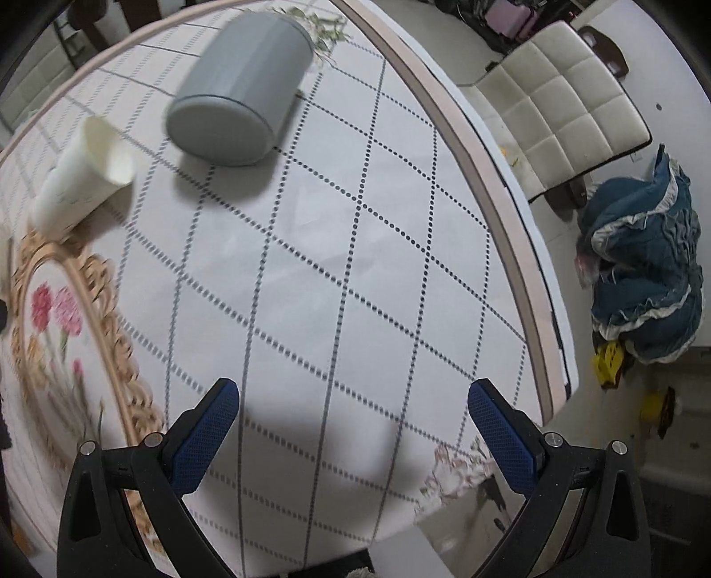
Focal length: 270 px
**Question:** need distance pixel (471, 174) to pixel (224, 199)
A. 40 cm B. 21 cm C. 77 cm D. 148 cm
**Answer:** B

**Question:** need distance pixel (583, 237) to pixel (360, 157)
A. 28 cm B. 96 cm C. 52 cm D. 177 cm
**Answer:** D

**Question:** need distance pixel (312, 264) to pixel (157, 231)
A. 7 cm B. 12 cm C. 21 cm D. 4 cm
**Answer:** B

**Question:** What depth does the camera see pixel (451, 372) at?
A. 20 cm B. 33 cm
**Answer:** A

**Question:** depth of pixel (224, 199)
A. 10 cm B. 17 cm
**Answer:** B

